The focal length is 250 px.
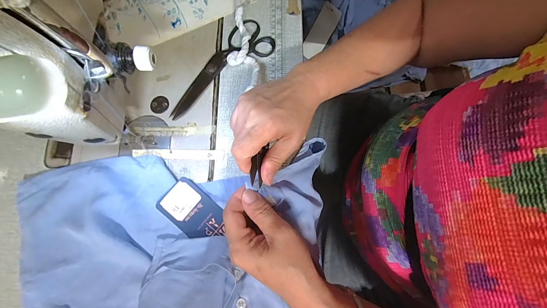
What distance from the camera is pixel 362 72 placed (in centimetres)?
29.4

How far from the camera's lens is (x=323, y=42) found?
54.5cm

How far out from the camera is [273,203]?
0.259m

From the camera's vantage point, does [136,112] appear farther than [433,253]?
Yes

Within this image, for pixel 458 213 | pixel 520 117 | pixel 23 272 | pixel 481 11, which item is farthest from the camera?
pixel 23 272

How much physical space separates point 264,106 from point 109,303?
26.6 cm

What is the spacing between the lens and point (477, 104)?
0.712ft

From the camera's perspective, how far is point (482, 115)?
0.210 metres

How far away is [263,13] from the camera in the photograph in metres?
0.357

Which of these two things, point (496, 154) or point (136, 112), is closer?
point (496, 154)

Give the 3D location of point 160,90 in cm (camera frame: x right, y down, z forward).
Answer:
(-15.1, -8.5, 32.6)

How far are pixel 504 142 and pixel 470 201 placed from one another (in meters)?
0.052

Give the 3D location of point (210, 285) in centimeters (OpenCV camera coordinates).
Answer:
(-6.4, 13.2, 25.1)

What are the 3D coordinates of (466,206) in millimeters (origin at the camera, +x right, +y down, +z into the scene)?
(161, 44, 212)

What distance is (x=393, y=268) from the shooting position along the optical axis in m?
0.328

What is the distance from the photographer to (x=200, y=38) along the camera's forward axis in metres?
0.348

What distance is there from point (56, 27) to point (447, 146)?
0.294m

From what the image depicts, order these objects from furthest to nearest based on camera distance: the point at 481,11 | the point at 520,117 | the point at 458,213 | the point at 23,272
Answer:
the point at 23,272, the point at 481,11, the point at 458,213, the point at 520,117

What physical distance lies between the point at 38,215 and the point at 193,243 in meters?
0.191

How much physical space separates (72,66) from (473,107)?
12.06 inches

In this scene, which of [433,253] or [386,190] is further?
[386,190]

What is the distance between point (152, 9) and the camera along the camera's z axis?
1.167 feet

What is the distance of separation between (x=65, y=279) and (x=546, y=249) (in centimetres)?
42.6
